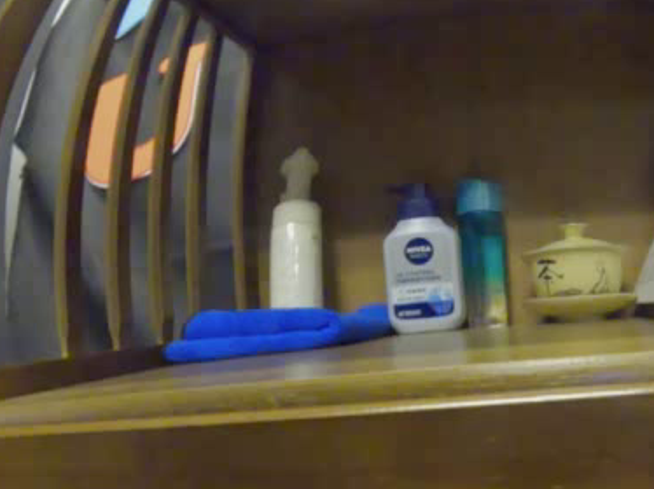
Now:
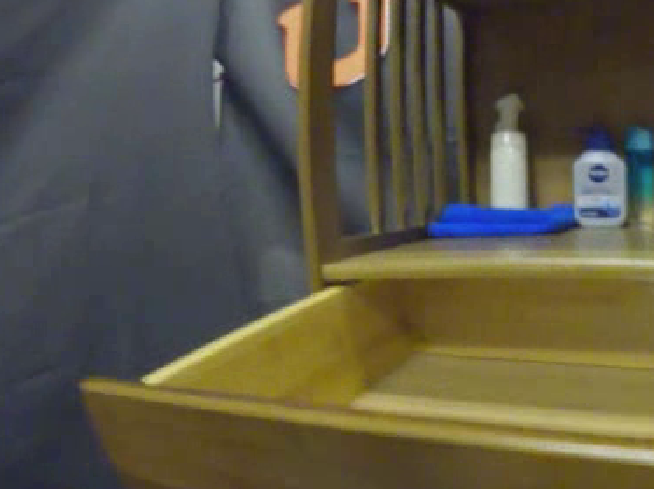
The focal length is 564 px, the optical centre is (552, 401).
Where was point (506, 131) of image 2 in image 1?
[291, 202]
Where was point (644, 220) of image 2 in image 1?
[491, 316]
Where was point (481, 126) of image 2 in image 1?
[264, 202]
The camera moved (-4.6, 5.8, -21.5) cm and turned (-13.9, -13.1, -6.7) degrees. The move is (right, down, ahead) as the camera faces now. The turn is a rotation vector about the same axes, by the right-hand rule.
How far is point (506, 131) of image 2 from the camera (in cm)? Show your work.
Match in image 1: (291, 202)
Lens distortion: too large to triangulate
Depth ≈ 60.9 cm
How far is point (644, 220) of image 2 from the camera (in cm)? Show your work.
Match in image 1: (491, 316)
Lens distortion: too large to triangulate
Depth ≈ 64.1 cm
